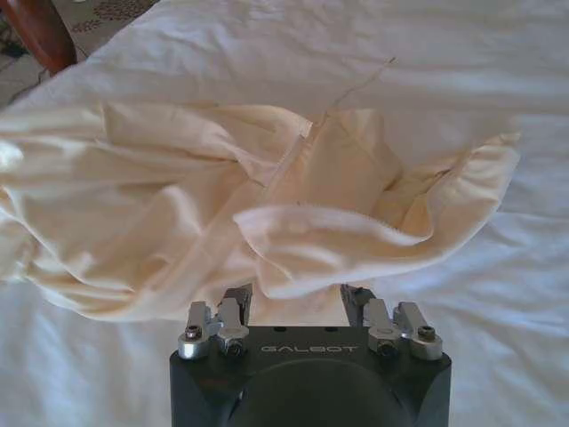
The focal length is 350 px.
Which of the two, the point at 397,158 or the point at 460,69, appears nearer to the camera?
the point at 397,158

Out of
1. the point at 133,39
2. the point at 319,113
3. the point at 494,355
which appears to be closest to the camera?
the point at 494,355

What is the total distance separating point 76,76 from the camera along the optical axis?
0.612m

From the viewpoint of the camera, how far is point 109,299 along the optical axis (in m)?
0.322

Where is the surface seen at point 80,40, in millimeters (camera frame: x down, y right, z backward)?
(-1131, -1288, -2220)

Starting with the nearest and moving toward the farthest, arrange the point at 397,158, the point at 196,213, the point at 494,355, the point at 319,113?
the point at 494,355, the point at 196,213, the point at 397,158, the point at 319,113

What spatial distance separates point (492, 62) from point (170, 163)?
1.725 feet

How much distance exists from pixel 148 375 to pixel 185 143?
0.853 ft

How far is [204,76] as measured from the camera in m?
0.601

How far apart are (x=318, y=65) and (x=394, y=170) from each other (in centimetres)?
29.0

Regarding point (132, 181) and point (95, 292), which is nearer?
point (95, 292)

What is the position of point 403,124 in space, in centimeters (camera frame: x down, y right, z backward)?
(-13.0, 17.2, -48.9)

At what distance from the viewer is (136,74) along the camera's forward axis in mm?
614

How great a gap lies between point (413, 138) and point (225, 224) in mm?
286

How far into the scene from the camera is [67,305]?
1.062 ft

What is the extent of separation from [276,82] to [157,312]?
42.0 cm

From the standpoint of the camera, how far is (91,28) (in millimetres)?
2346

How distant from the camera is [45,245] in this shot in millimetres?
324

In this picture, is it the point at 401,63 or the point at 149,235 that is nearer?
the point at 149,235

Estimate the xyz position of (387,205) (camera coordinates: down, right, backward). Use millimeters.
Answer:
(-12, 119, -388)

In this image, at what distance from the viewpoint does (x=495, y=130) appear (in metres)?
0.462

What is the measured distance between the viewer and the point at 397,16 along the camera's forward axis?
68.6cm

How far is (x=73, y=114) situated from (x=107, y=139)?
0.048 meters
